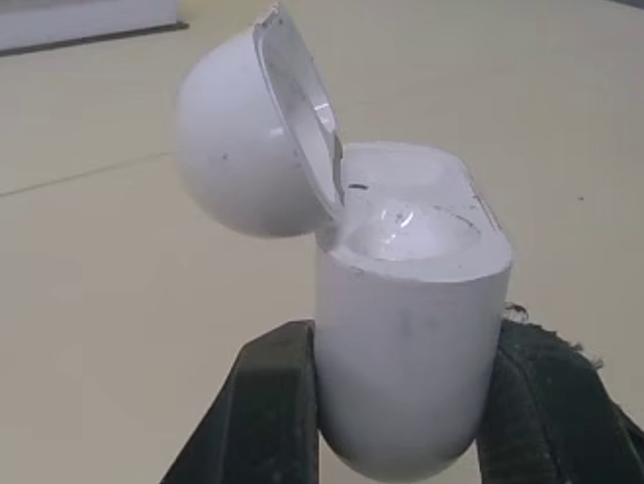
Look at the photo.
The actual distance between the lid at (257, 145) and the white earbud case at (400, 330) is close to 2.3 cm.
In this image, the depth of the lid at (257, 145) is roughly 7.5 cm.
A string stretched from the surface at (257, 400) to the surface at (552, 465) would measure 2.8 cm.
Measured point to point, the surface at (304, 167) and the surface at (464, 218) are 1.9 cm apart.
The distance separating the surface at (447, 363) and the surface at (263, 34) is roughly 3.8 cm.
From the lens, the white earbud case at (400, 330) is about 7.6 cm away.
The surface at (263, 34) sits 7.9 cm from the camera.
